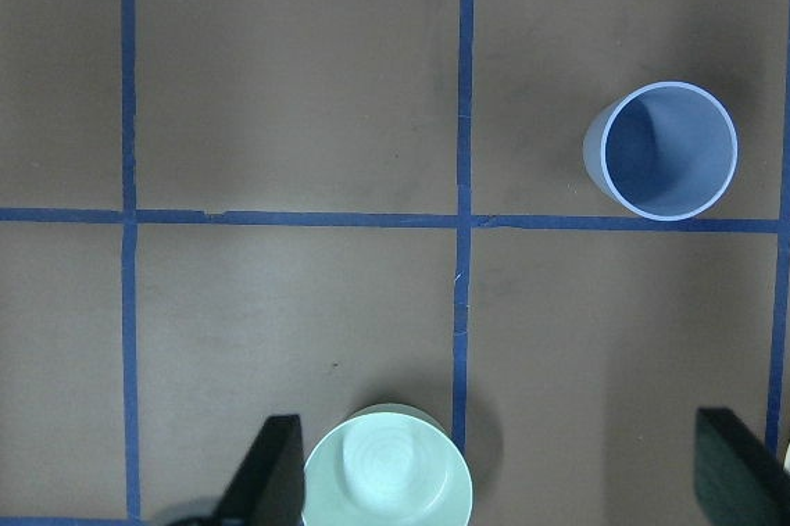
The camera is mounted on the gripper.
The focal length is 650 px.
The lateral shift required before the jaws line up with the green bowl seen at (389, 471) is 0.06 m to the left.
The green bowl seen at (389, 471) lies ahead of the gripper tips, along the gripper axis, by 0.31 m.
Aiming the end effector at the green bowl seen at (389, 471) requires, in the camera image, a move down.
